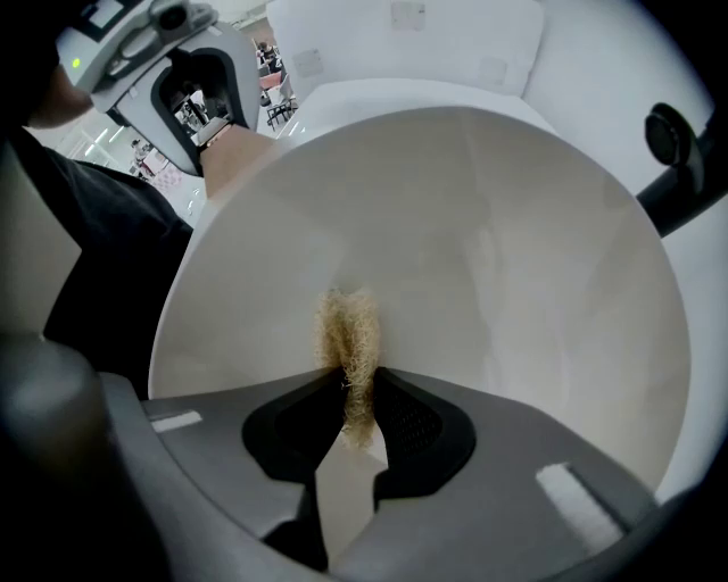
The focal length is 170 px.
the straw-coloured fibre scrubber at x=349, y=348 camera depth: 10.0 cm
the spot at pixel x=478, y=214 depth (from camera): 10.5 cm
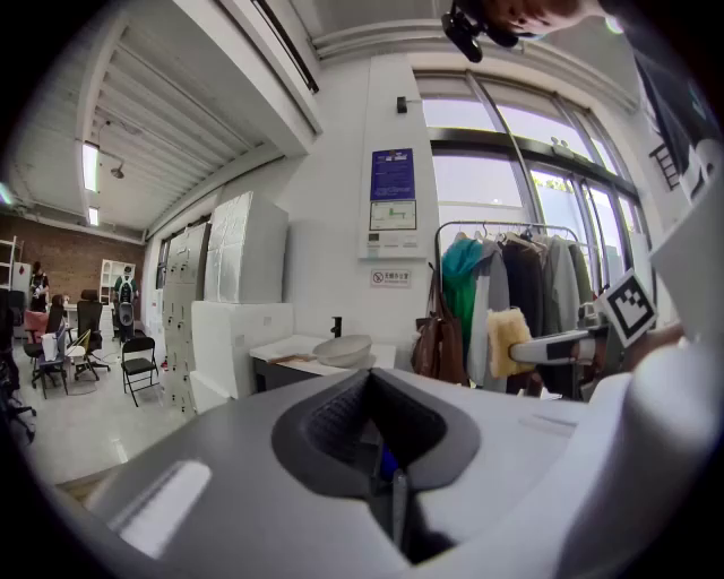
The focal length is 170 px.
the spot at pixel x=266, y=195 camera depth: 139.9 cm
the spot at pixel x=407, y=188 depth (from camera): 103.5 cm
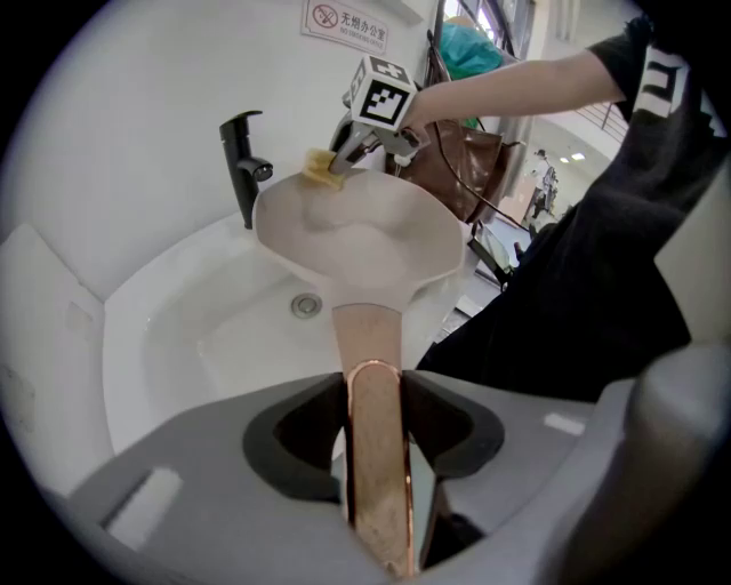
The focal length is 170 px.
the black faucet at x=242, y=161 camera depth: 17.2 cm
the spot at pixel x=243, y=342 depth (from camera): 23.3 cm
